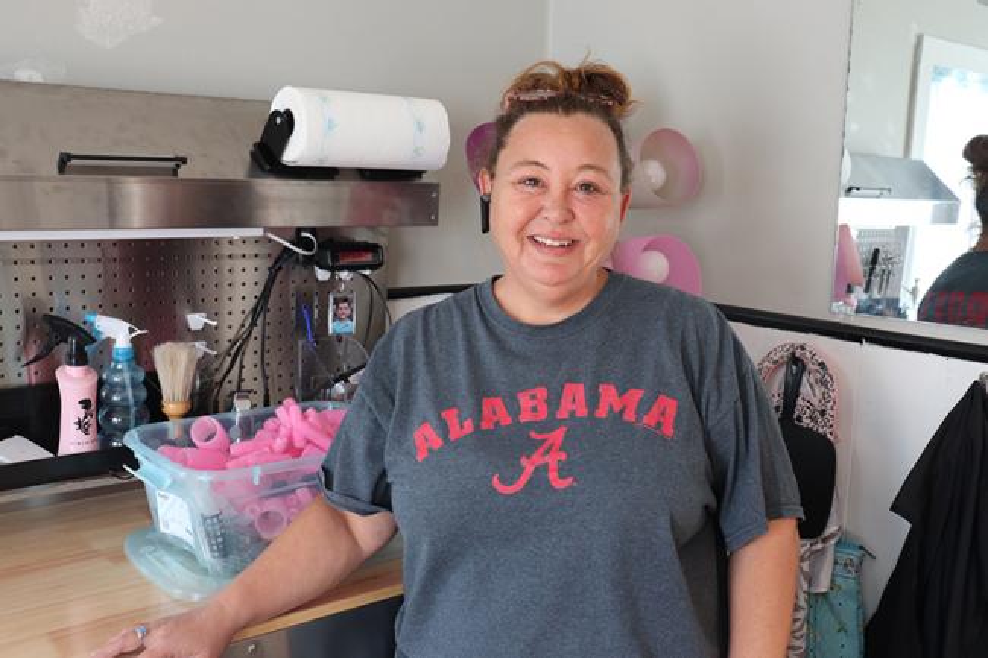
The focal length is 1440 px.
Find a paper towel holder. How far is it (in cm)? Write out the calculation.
Position in the image: (280, 143)
Edge pixels: (256, 142), (420, 177)
Size in pixels = √((420 - 256)² + (177 - 142)²) = 168 px
Real size ≈ 27.3 cm
Depth = focal length · real size / size in pixels = 1440 · 27.3 / 168 = 234.0 cm
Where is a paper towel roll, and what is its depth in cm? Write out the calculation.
Position in the image: (364, 129)
Edge pixels: (271, 110), (449, 139)
Size in pixels = √((449 - 271)² + (139 - 110)²) = 180 px
Real size ≈ 29.5 cm
Depth = focal length · real size / size in pixels = 1440 · 29.5 / 180 = 236.0 cm
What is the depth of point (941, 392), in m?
2.205
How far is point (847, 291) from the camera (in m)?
2.370
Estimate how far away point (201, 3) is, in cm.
243.4
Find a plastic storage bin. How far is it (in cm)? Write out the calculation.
Position in the image: (213, 505)
Edge pixels: (133, 561), (344, 406)
Size in pixels = √((344 - 133)² + (561 - 406)²) = 262 px
Real size ≈ 38.0 cm
Depth = focal length · real size / size in pixels = 1440 · 38.0 / 262 = 208.9 cm
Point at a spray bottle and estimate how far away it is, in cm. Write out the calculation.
Position in the image: (73, 385)
Edge pixels: (63, 318), (82, 452)
Size in pixels = √((82 - 63)² + (452 - 318)²) = 135 px
Real size ≈ 21.4 cm
Depth = focal length · real size / size in pixels = 1440 · 21.4 / 135 = 228.3 cm
